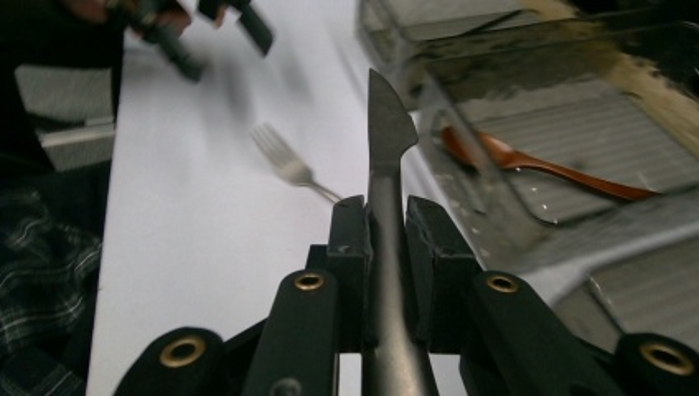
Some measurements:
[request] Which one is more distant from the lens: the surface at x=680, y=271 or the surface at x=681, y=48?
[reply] The surface at x=681, y=48
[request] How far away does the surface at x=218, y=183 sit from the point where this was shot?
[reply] 29.8 centimeters
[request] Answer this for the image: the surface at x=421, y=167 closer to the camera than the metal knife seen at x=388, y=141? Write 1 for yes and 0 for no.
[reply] 0
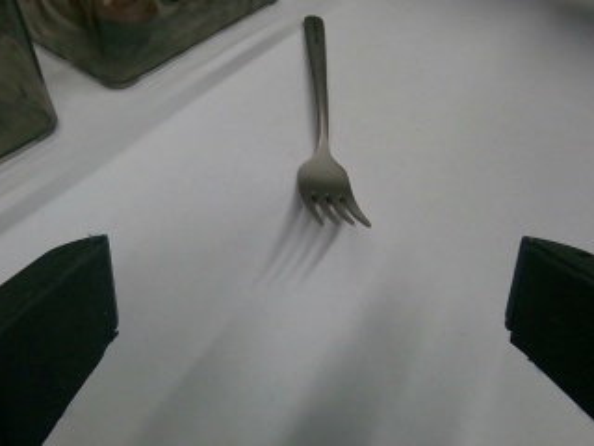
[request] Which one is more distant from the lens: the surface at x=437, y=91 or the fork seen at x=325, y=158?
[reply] The surface at x=437, y=91
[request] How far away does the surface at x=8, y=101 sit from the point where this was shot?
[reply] 14.9 centimeters
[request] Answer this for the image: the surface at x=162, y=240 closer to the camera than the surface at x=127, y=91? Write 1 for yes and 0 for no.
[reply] 1
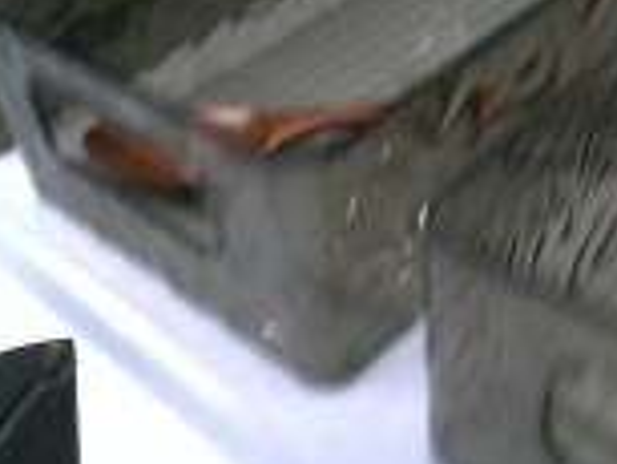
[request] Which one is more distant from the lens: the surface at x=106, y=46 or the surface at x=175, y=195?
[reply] The surface at x=106, y=46
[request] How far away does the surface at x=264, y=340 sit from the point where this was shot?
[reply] 24.0 centimeters
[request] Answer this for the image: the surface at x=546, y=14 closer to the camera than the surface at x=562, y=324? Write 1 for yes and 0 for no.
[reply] 0
